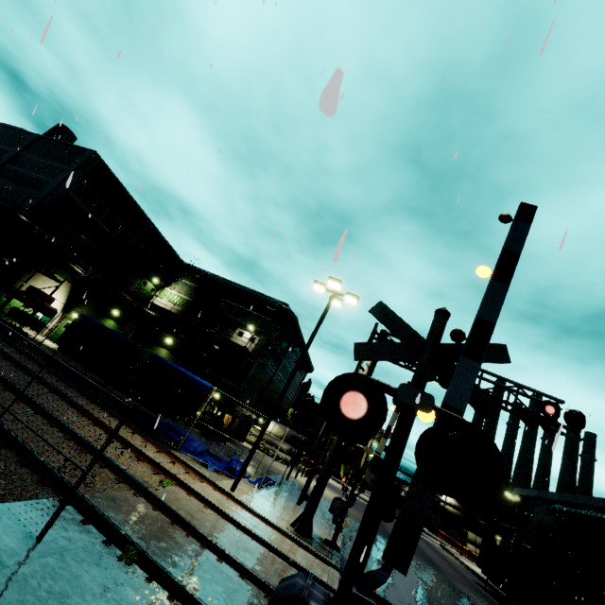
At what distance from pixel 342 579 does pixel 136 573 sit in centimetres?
374

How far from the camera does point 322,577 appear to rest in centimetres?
855

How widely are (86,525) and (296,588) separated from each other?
440cm

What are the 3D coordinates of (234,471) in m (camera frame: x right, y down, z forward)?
(-3.38, 8.44, 15.13)

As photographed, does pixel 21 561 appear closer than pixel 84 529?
Yes

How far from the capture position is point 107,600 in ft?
12.8

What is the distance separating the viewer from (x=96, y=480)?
6891mm

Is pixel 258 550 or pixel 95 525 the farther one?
pixel 258 550

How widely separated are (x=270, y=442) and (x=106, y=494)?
31343 mm

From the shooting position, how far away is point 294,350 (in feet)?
144

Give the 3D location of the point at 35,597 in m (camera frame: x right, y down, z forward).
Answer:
(-3.03, 3.35, 3.43)

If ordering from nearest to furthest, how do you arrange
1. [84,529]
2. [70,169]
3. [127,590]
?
[127,590] → [84,529] → [70,169]

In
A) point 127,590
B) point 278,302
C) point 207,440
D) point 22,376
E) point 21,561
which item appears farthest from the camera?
point 278,302

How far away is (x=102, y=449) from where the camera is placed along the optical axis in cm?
468

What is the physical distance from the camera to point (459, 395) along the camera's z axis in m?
3.61

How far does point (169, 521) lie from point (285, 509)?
8544mm

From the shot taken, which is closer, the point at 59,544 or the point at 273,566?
the point at 59,544

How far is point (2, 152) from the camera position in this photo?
28562 millimetres

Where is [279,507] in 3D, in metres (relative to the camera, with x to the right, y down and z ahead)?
(-1.04, 9.17, 13.55)

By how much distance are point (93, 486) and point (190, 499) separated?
10.6ft

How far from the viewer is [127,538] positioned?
5082 millimetres

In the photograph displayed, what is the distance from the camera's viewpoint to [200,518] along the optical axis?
7887 millimetres

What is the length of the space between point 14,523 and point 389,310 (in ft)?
20.3
